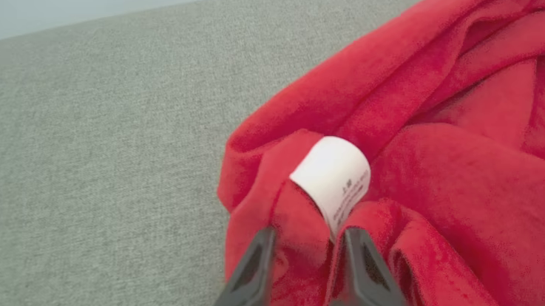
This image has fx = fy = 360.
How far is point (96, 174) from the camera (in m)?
0.164
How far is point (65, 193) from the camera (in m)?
0.160
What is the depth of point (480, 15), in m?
0.119
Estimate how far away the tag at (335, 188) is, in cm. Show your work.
Physical size ~ 2.1 cm
Endpoints: (301, 161), (356, 204)
Apparent size = sqrt((356 - 301)**2 + (204 - 161)**2) = 70 px
Depth = focal length * physical size / apparent size = 360 * 2.1 / 70 = 10.8 cm
